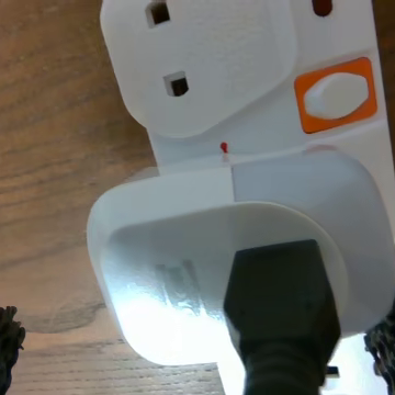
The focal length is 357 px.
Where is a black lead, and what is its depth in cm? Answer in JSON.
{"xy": [276, 302], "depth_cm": 5.3}
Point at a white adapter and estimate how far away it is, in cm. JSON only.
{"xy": [193, 263], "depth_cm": 7.6}
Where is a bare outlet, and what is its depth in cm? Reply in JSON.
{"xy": [193, 66], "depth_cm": 9.3}
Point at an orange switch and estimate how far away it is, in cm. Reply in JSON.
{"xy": [336, 93], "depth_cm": 9.2}
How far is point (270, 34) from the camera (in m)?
0.086
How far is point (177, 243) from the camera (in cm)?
7.6
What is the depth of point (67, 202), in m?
0.146
